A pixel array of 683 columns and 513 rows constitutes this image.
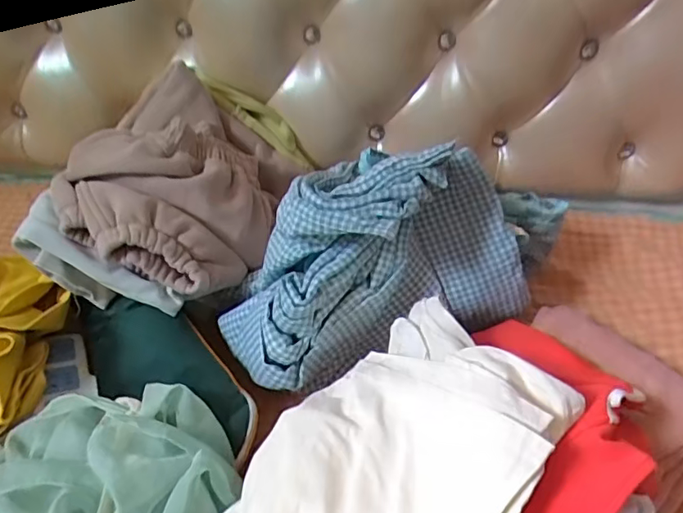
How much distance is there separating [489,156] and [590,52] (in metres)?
0.19

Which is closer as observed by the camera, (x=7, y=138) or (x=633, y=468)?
(x=633, y=468)

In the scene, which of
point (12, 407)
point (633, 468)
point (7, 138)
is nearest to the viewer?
point (633, 468)

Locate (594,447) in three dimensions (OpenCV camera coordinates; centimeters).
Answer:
(18.4, 13.9, 39.5)

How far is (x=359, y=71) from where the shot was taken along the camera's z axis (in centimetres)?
78.9

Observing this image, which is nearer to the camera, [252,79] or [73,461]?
[73,461]

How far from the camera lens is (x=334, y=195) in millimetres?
484

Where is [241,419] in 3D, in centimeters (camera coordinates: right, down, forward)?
(-9.2, 15.0, 50.0)

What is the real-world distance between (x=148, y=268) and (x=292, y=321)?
16.5 centimetres

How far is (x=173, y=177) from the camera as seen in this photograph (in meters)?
0.57

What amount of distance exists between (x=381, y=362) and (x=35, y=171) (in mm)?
653

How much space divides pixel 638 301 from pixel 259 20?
1.971ft

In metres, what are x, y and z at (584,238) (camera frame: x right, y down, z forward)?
(0.350, -0.027, 0.787)

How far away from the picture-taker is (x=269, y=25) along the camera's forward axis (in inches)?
26.95

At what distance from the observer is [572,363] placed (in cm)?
53.2

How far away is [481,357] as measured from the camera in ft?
1.46

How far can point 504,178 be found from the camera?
845mm

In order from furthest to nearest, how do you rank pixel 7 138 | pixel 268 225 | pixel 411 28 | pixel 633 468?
pixel 7 138
pixel 411 28
pixel 268 225
pixel 633 468

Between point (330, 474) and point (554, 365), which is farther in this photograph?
point (554, 365)

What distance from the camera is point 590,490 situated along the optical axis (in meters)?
0.38

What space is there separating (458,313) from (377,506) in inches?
10.07

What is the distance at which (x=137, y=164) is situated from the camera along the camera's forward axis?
1.808 ft

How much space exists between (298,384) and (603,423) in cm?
26.3
